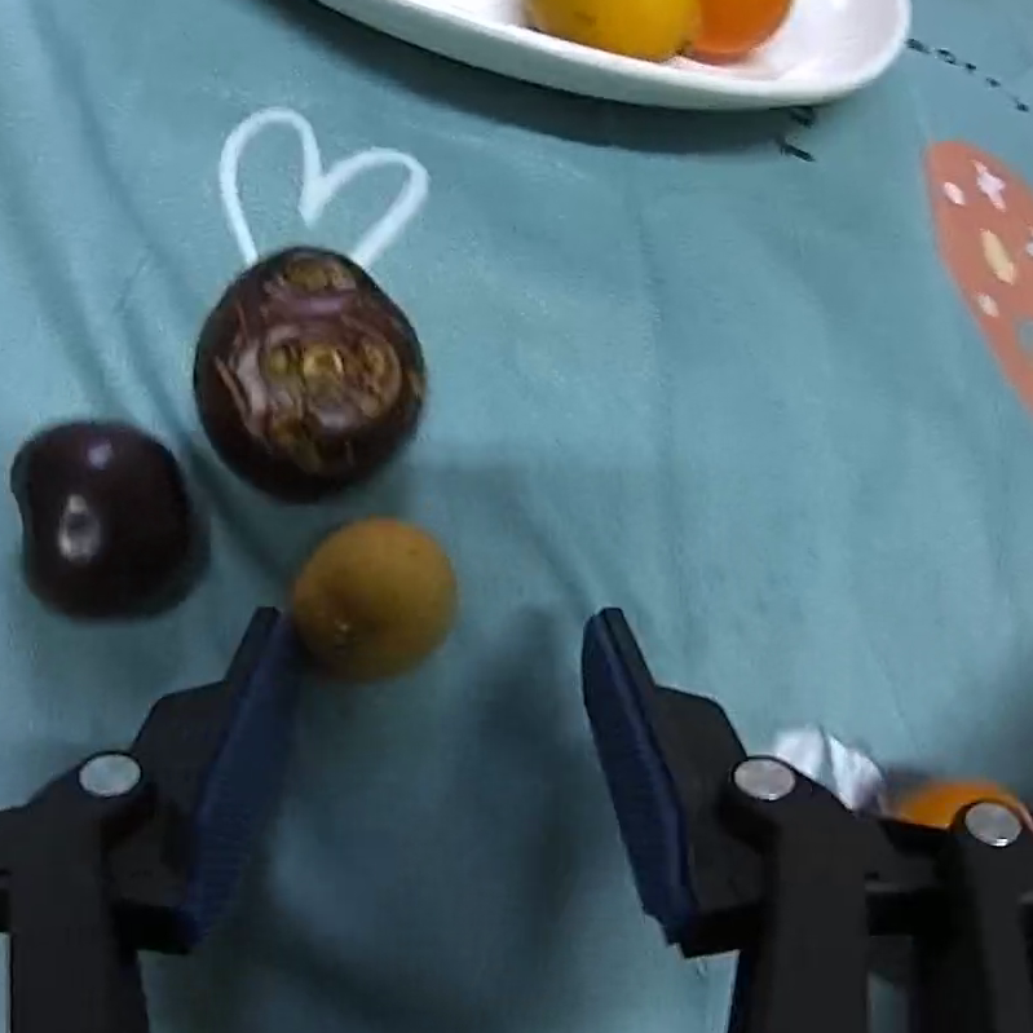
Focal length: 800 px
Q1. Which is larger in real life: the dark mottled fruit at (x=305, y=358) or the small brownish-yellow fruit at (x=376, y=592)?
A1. dark mottled fruit

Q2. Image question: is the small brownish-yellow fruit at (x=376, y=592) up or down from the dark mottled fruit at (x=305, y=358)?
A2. down

